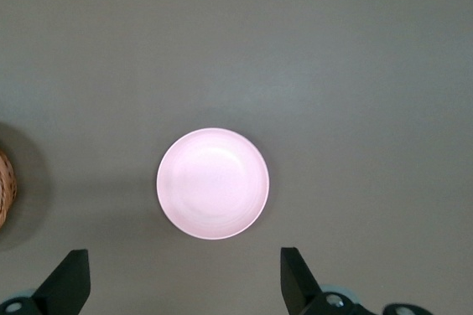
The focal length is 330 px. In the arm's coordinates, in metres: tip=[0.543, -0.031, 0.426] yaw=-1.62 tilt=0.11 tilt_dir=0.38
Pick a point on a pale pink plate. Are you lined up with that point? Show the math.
Pale pink plate: at (213, 181)
Spot straight below the gripper: (209, 165)
Error right in the picture ≈ 0.006 m
Error up in the picture ≈ -0.029 m
Picture right, in the arm's axes = (cos(yaw), sin(yaw)) = (cos(-1.62), sin(-1.62)) = (-0.049, -0.999)
Picture up, in the arm's axes = (-sin(yaw), cos(yaw)) = (0.999, -0.049)
Move = error right * picture right + error up * picture up = 0.006 * (-0.049, -0.999) + (-0.029) * (0.999, -0.049) = (-0.029, -0.005) m
Goal = tip + move = (0.543, -0.031) + (-0.029, -0.005) = (0.514, -0.036) m
Distance to move = sqrt((-0.029)^2 + (-0.005)^2) = 0.029 m
Lined up (within 0.02 m)? 0.029 >= 0.02, so no
